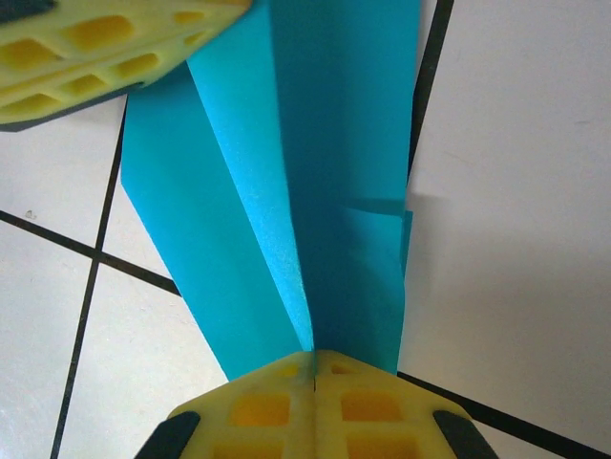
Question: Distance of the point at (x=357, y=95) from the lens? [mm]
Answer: 90

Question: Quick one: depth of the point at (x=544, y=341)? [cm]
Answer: 8

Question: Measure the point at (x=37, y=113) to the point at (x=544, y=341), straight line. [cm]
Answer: 12

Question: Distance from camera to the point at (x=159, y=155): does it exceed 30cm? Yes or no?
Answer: no

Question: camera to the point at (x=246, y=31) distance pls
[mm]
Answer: 77

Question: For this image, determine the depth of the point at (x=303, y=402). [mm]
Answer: 67

